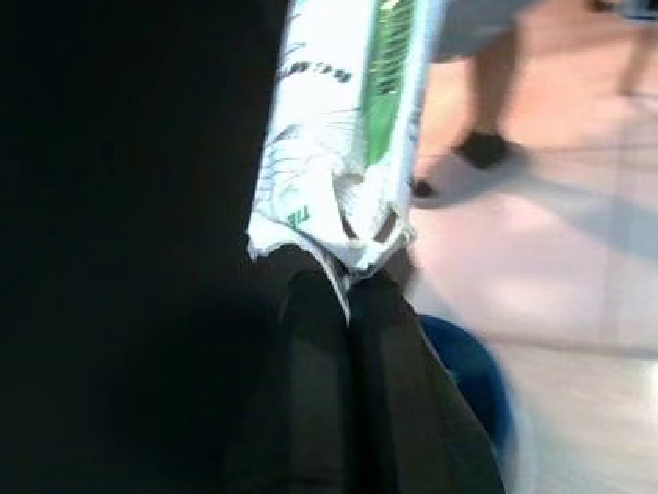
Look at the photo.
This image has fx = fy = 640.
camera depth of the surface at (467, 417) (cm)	7.2
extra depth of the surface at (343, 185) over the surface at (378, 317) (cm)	2.7
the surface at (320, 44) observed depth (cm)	13.5
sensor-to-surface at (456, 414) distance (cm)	7.0
